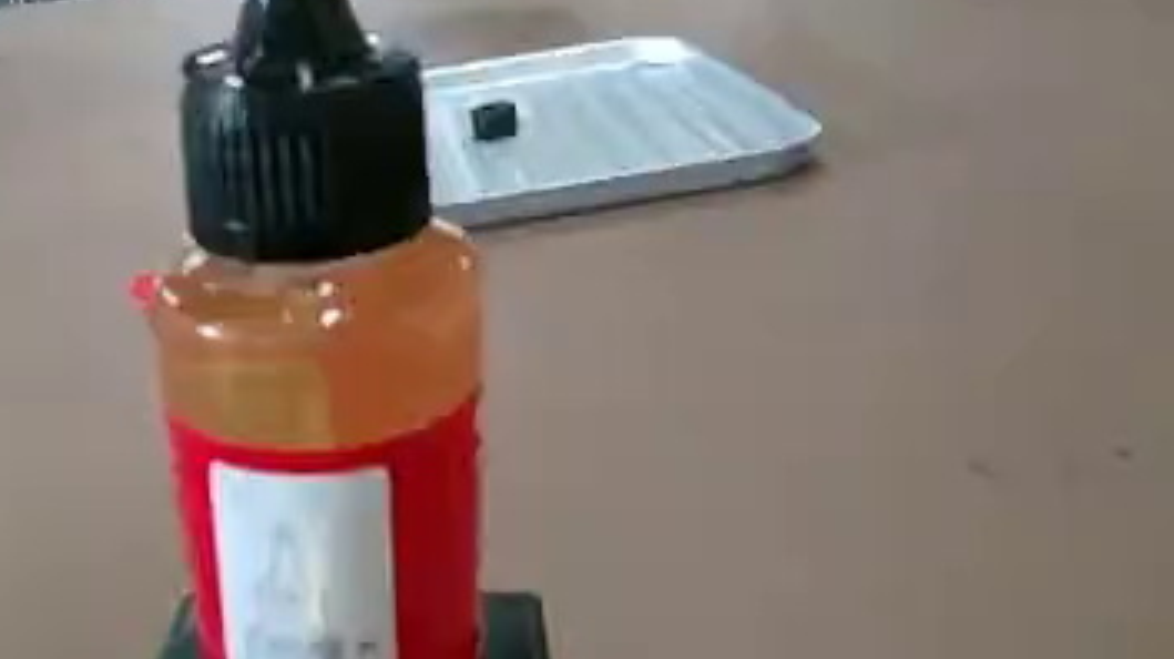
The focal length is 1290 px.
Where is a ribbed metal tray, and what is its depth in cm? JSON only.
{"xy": [623, 121], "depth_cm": 58.3}
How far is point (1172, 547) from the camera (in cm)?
23.3
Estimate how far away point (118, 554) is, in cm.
28.8
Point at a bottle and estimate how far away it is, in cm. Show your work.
Pixel: (314, 324)
Edges: (158, 364), (477, 361)
Size in the image = sqrt((477 - 158)^2 + (364 - 361)^2) = 319 px
Real size ≈ 2.9 cm
Distance = focal length * real size / size in the image = 1290 * 2.9 / 319 = 11.7 cm
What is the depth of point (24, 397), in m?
0.385
